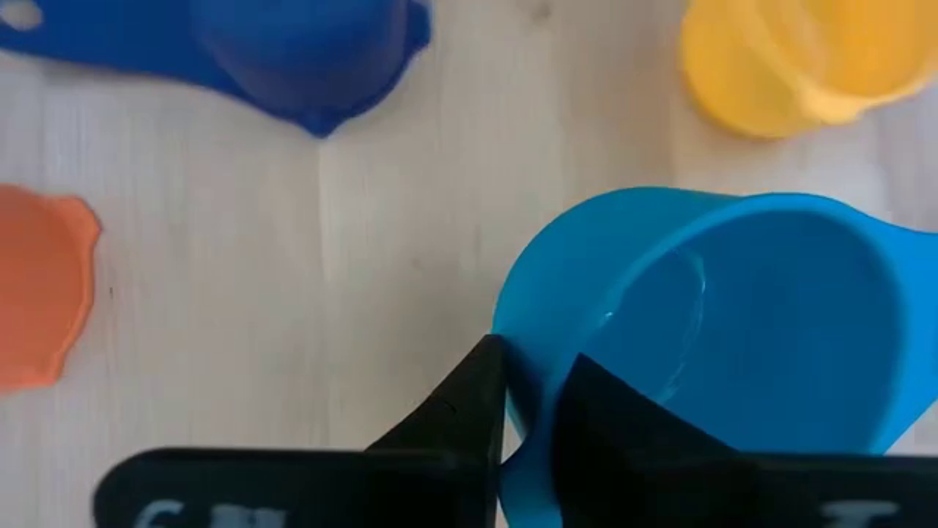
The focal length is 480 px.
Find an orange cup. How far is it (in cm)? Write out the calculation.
Location: (50, 229)
Opposite edges: (49, 198), (49, 385)
Apparent size = 385 - 198 = 187 px
True size ≈ 6.0 cm
Distance = focal length * true size / apparent size = 480 * 6.0 / 187 = 15.4 cm
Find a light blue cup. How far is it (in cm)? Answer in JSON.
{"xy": [751, 302], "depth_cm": 11.9}
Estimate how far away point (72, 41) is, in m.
0.161
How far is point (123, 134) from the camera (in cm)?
16.4
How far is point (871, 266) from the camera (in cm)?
9.5
